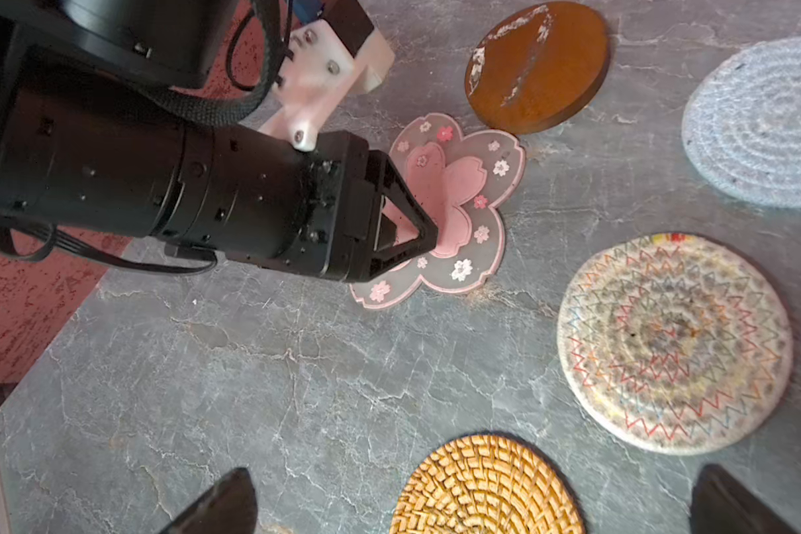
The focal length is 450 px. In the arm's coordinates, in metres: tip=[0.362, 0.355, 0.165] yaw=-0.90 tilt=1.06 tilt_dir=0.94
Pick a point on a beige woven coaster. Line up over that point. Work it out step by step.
Beige woven coaster: at (674, 341)
Spot straight below the gripper: (593, 510)
Offset right in the picture ~ 0.052 m
Offset up in the picture ~ 0.067 m
Picture right, in the arm's axes = (cos(yaw), sin(yaw)) = (cos(-0.90), sin(-0.90)) = (0.622, -0.783)
Picture up, in the arm's axes = (-sin(yaw), cos(yaw)) = (0.783, 0.622)
Move = offset right * picture right + offset up * picture up = 0.052 * (0.622, -0.783) + 0.067 * (0.783, 0.622) = (0.085, 0.001) m
Target = tip + move = (0.362, 0.355) + (0.085, 0.001) = (0.447, 0.356) m
Distance to move = sqrt(0.085**2 + 0.001**2) = 0.085 m
Already lined up (within 0.02 m)? 0.085 >= 0.02, so no
